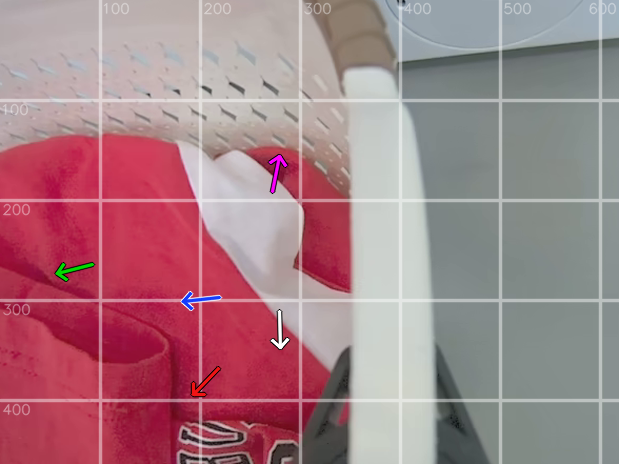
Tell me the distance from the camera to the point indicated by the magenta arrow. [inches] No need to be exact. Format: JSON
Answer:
{"value_in": 8}
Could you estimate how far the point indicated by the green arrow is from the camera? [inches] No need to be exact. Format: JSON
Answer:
{"value_in": 9}
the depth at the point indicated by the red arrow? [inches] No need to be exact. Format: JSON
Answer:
{"value_in": 8}
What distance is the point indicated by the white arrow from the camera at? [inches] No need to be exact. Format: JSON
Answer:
{"value_in": 7}
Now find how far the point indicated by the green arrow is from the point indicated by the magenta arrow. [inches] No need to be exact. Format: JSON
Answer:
{"value_in": 4}
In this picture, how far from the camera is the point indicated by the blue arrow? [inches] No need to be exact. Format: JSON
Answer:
{"value_in": 8}
